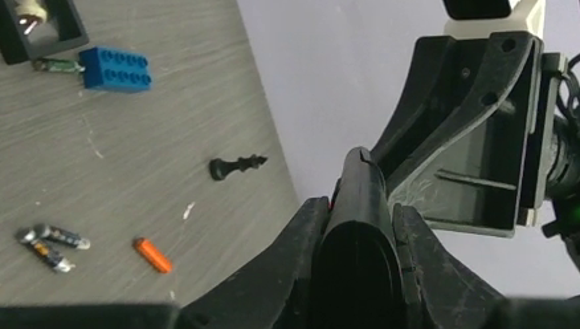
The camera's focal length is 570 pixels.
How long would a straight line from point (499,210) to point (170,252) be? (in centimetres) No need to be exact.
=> 36 cm
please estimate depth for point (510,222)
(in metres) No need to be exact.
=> 0.26 m
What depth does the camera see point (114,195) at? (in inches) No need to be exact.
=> 20 in
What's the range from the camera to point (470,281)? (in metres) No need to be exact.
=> 0.09 m
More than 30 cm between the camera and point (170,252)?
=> yes
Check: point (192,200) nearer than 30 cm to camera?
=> no
